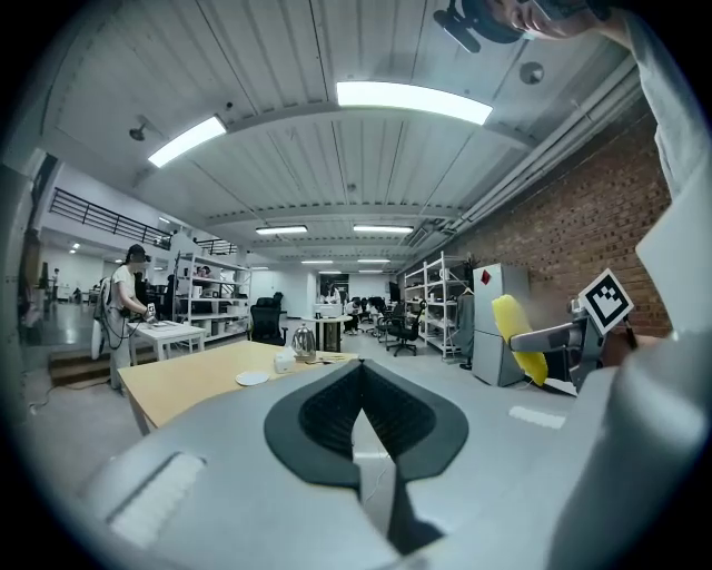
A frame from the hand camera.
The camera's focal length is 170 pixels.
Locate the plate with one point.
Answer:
<251, 379>
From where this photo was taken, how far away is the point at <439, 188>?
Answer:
Roughly 2.34 m
